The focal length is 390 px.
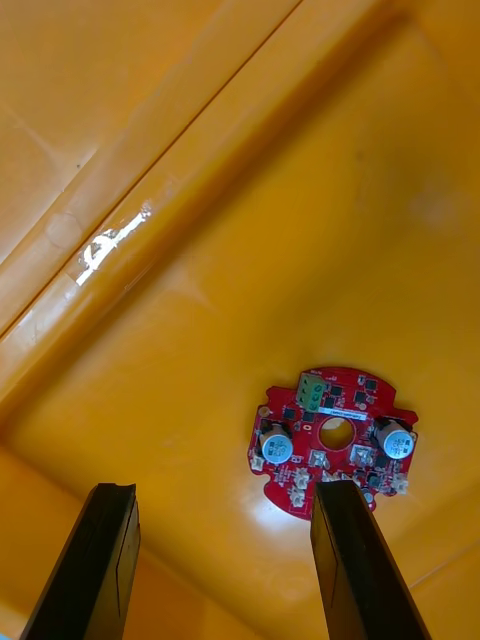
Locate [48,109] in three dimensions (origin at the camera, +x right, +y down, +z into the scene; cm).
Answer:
(-8.3, -9.2, 17.8)

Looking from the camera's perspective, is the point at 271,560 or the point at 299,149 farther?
the point at 271,560

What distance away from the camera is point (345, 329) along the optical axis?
20.8cm

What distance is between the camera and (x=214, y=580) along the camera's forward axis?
25.8cm

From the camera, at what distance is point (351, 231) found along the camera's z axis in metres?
0.19

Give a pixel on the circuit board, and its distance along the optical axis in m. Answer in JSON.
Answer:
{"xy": [332, 438], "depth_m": 0.220}

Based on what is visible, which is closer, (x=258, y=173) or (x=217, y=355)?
(x=258, y=173)

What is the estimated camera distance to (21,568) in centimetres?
19.1

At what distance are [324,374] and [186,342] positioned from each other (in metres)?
0.08

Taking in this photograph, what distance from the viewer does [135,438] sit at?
0.23m

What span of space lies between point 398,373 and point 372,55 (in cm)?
15.7

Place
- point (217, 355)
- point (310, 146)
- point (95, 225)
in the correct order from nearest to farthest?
point (95, 225)
point (310, 146)
point (217, 355)

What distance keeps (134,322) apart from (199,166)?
4.14 inches

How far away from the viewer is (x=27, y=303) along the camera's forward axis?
138 mm

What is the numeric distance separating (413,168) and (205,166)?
0.379 ft

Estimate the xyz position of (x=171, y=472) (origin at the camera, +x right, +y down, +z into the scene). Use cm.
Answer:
(-3.5, 9.7, 23.3)

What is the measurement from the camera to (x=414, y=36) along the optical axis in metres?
0.17

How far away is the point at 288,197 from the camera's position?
0.19 meters
